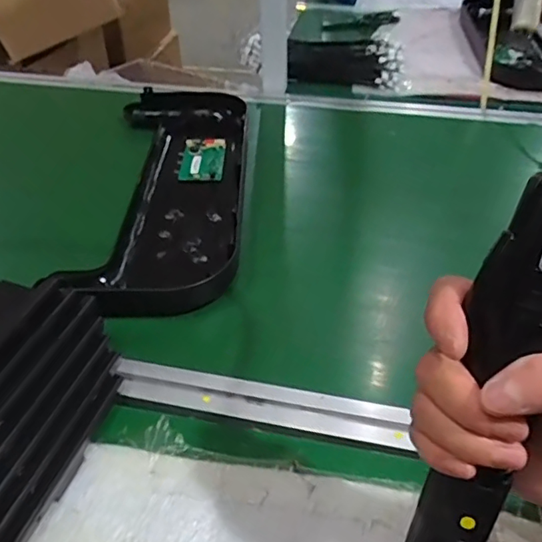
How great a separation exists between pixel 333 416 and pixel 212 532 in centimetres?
13.9

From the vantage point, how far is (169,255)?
61.5 centimetres

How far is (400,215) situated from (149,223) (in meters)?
0.313

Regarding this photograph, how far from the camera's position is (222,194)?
2.378 ft

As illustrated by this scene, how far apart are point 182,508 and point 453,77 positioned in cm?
85.9

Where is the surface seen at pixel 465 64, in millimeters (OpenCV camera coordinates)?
(363, -386, 997)

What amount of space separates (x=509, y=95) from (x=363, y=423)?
2.397 feet

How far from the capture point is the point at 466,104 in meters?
0.928

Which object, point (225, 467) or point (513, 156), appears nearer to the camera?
point (225, 467)

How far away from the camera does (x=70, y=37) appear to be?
2015 mm

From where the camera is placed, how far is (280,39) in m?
0.957

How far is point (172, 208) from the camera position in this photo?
694 millimetres

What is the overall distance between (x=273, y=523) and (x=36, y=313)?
233 mm

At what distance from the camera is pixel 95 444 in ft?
1.425

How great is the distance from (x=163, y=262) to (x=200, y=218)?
0.097m

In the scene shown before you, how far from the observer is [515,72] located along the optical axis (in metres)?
0.917

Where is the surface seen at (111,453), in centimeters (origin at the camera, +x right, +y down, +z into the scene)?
(-12.9, 14.7, 43.0)

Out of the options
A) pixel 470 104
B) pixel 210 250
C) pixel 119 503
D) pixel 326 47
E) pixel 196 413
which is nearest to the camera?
pixel 119 503

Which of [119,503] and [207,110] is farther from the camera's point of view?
[207,110]

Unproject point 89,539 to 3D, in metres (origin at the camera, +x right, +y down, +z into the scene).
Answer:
(-0.127, 0.188, 0.373)

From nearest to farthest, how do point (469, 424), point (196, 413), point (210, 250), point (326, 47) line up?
1. point (469, 424)
2. point (196, 413)
3. point (210, 250)
4. point (326, 47)

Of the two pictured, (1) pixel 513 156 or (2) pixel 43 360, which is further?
(1) pixel 513 156

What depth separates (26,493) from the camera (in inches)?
14.36
